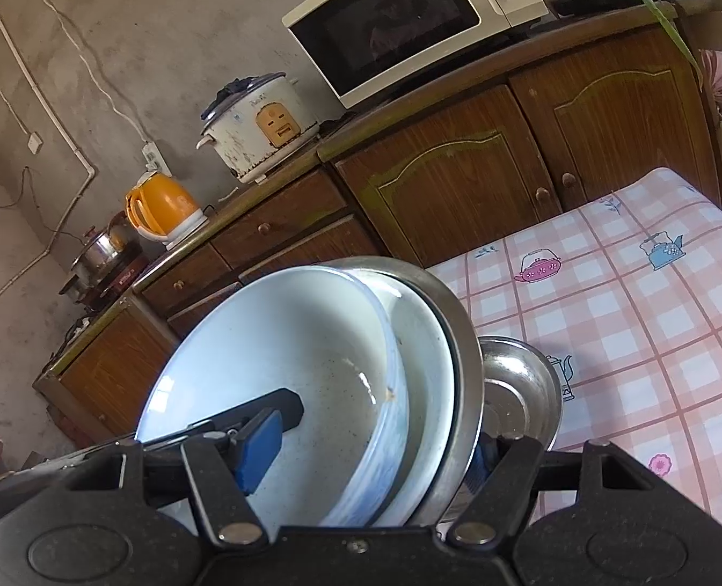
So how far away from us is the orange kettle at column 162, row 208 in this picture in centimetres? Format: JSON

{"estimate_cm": 107.4}

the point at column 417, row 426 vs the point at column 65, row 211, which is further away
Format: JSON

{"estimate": "point at column 65, row 211"}

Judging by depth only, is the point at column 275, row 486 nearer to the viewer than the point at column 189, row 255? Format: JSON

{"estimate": true}

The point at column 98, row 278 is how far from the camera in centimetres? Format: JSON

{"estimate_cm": 120.9}

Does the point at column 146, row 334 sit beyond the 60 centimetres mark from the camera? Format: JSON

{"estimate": true}

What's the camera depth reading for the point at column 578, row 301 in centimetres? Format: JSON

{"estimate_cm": 41.6}

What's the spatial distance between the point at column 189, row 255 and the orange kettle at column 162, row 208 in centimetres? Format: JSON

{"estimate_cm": 22.3}

